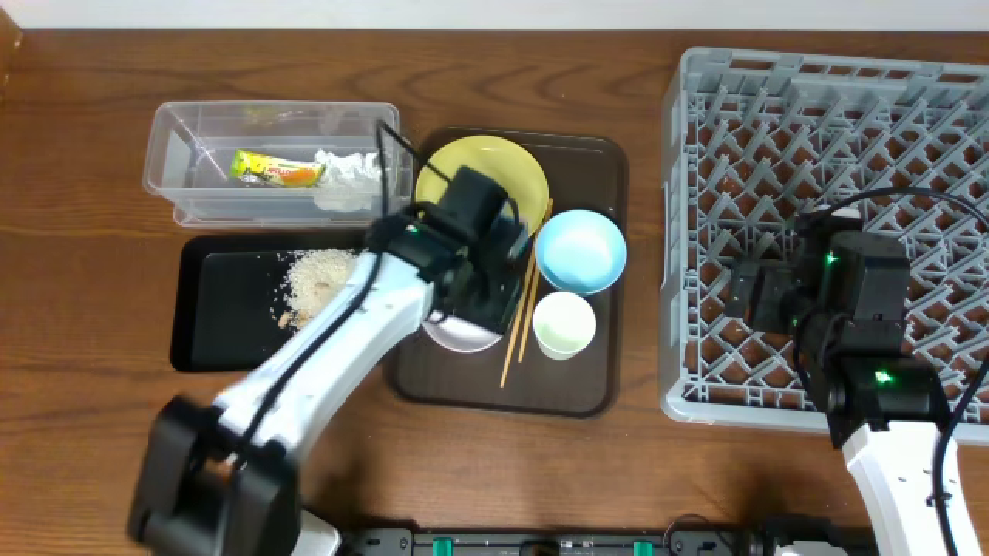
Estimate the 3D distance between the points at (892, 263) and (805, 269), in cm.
14.6
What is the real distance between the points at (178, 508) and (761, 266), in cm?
54.8
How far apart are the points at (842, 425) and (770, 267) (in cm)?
19.0
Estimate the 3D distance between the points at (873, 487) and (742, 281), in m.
0.250
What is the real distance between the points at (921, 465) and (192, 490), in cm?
49.1
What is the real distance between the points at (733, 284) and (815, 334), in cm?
11.1
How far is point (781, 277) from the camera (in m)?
0.679
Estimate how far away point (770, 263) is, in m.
0.692
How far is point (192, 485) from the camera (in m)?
0.459
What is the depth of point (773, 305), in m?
0.691
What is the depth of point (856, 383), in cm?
52.3
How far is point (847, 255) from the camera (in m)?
0.563
